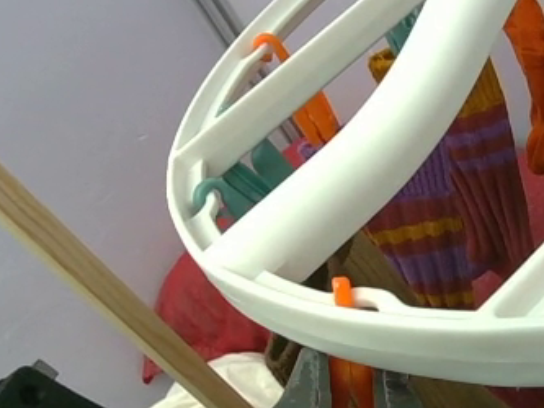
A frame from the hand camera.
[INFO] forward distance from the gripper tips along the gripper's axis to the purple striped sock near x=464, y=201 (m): 0.18
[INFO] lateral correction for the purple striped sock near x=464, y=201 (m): right 0.06
